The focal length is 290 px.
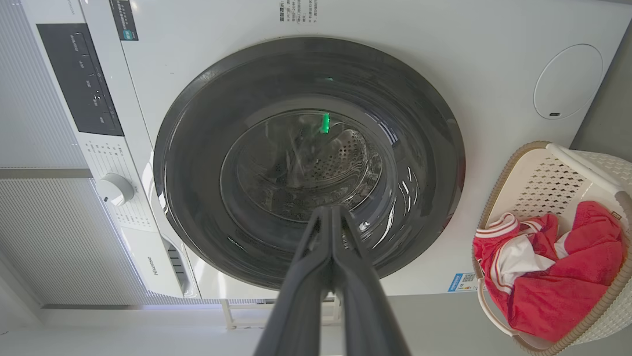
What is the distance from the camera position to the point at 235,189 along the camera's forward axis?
0.474 m

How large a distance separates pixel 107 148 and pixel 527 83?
607 millimetres

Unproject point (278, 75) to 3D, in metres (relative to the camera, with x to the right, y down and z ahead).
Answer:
(-0.044, -0.118, 0.325)

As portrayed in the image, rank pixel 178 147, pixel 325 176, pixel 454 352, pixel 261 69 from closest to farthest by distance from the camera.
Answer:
1. pixel 261 69
2. pixel 178 147
3. pixel 325 176
4. pixel 454 352

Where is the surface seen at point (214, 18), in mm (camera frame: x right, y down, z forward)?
(-119, -187, 325)

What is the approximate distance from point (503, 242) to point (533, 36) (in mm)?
313

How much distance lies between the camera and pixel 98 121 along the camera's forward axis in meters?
0.399

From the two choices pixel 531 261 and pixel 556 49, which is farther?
pixel 531 261

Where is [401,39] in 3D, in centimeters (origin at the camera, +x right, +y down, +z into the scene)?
(10.4, -16.9, 33.9)

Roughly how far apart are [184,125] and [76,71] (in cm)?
16.5

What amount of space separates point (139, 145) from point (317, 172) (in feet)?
0.896

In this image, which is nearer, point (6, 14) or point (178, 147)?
point (178, 147)

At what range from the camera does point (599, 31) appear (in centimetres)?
33.2

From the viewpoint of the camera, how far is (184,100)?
33.1 cm

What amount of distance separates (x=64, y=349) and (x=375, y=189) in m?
2.194

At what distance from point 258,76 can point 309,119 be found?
0.121 meters

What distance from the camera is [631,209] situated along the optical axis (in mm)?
257

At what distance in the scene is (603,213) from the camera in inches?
15.11

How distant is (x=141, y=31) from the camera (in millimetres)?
331

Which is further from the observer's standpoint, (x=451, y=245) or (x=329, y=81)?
(x=451, y=245)

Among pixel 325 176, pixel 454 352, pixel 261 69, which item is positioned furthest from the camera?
pixel 454 352

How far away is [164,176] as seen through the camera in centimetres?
40.4

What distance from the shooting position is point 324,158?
47.1cm
